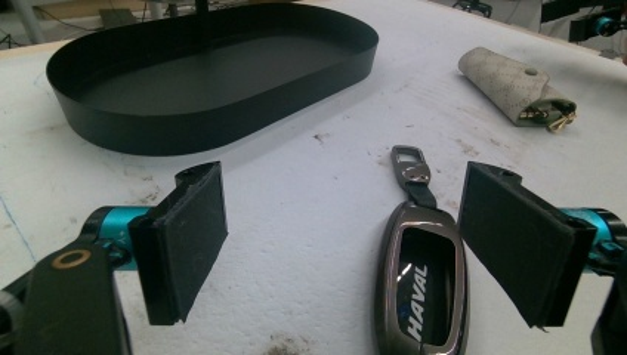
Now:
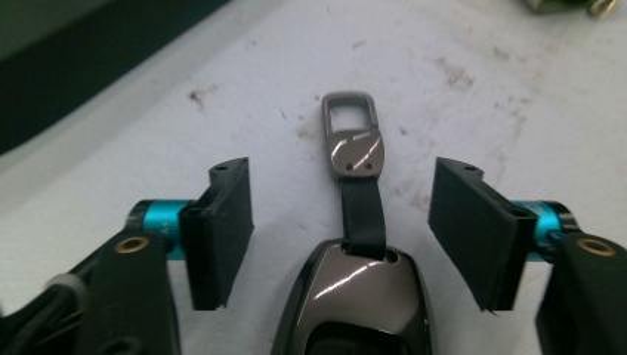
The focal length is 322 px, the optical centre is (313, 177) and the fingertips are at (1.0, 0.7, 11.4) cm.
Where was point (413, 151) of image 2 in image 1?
[444, 180]
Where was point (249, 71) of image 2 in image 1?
[347, 129]
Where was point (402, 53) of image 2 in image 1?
[436, 134]
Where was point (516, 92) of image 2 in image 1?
[505, 161]
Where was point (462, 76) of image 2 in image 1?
[471, 149]
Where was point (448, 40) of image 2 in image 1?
[463, 131]
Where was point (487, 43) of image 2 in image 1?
[486, 136]
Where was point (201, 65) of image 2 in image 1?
[319, 123]
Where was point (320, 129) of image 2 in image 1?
[390, 162]
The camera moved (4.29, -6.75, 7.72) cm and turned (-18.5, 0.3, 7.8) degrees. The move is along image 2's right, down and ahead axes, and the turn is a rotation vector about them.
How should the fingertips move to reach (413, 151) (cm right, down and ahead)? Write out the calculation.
Match in image 1: (444, 180)
Lens distortion: small
Without the rotation = (444, 180) rotated by (18.5, -0.3, -7.8) degrees = (442, 54)
Parallax in y = 54 − 151 = -97 px
Pixels from centre = 54 − 177 = -123 px
Depth = (focal length × move down − pixels from centre × move ahead) / parallax = (322 × (-6.75) − (-123) × 7.72) / (-97) = (-2173.5 − (-949.56)) / (-97) = -1223.94 / (-97) = 12.6 cm
Right of the camera = (x − centre x) × depth / focal length = (413 − 313) × 12.6 / 322 = 3.9 cm
Down from the camera = (y − centre y) × depth / focal length = (151 − 177) × 12.6 / 322 = -1.0 cm
From the fingertips = (right, down, depth) − fingertips = (3.9, -1.0, 12.6) − (1.0, 0.7, 11.4) = (2.9, -1.7, 1.2) cm
Between the fingers? no
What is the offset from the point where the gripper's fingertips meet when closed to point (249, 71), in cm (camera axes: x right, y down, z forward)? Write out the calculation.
Match in image 1: (347, 129)
Lens distortion: small
Without the rotation = (347, 129) rotated by (18.5, -0.3, -7.8) degrees = (334, 9)
Parallax in x = 334 − 249 = 85 px
Pixels from centre = 334 − 313 = 21 px
Depth = (focal length × move right − pixels from centre × move ahead) / parallax = (322 × 4.29 − 21 × 7.72) / 85 = (1381.38 − 162.12) / 85 = 1219.26 / 85 = 14.3 cm
Right of the camera = (x − centre x) × depth / focal length = (249 − 313) × 14.3 / 322 = -2.8 cm
Down from the camera = (y − centre y) × depth / focal length = (71 − 177) × 14.3 / 322 = -4.7 cm
From the fingertips = (right, down, depth) − fingertips = (-2.8, -4.7, 14.3) − (1.0, 0.7, 11.4) = (-3.8, -5.4, 2.9) cm
Between the fingers? no
